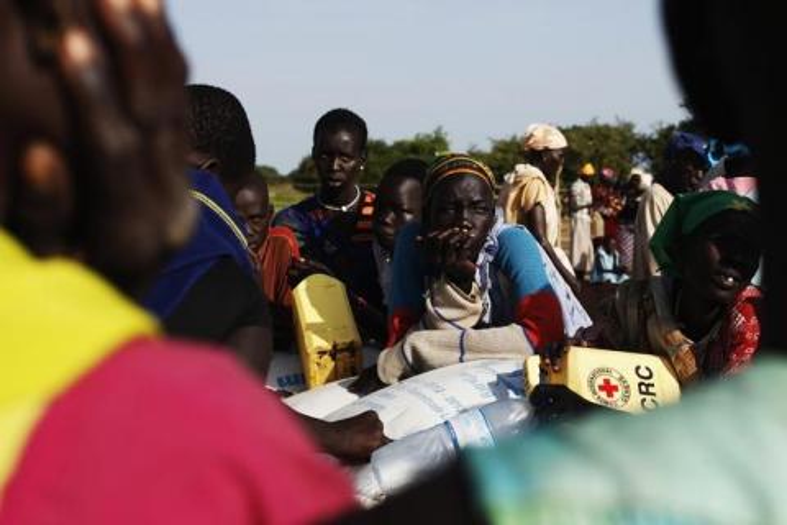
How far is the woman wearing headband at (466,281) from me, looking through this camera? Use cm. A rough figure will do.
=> ~439 cm.
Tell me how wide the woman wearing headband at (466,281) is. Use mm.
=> ~455 mm.
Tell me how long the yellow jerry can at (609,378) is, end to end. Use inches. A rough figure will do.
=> ~12 in.
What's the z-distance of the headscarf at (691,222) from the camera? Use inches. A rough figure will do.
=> ~163 in.
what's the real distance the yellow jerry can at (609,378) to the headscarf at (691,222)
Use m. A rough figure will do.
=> ~0.41 m.
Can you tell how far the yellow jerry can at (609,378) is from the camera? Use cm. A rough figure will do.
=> ~397 cm.
